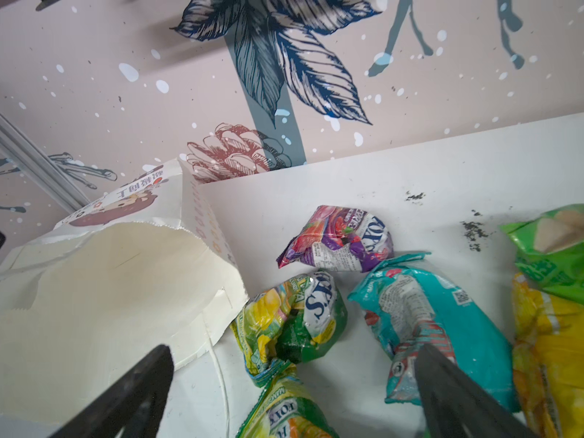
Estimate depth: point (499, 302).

Depth: 25.3 cm.

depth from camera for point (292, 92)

Roughly 45.7 cm from the viewpoint.

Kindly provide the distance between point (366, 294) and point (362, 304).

About 1.0 cm apart.

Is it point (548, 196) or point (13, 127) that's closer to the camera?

Looks like point (548, 196).

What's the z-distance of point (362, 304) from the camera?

Close to 23.3 cm.

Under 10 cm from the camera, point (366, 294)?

nope

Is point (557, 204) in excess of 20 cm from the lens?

yep

